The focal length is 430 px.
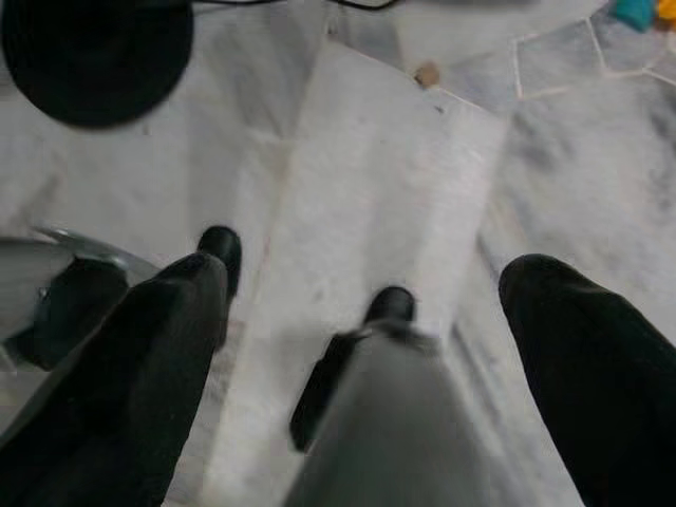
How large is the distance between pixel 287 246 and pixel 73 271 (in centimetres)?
34.1

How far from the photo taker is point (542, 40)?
0.587 m

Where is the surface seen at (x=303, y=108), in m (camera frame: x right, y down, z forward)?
(-0.050, -0.205, 0.616)

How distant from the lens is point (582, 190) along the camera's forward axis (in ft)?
1.929

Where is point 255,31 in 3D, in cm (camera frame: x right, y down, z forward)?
(-12.2, -32.1, 62.1)

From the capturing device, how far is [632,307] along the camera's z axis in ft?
0.233

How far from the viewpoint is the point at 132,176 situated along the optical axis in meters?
0.640

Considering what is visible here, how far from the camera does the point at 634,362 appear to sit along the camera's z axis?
0.061 meters

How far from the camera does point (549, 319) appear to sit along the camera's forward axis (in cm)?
8.1

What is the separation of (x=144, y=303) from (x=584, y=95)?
2.212 ft

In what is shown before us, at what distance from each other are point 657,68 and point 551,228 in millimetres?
257

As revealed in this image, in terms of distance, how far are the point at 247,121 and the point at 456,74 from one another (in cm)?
30.9

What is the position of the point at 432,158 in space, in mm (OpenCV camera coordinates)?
(135, -128, 603)

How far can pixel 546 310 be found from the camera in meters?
0.081

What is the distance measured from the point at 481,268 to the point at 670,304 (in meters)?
0.259

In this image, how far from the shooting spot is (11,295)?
0.877ft

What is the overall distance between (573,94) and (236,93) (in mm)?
481

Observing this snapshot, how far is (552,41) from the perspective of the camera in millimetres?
586
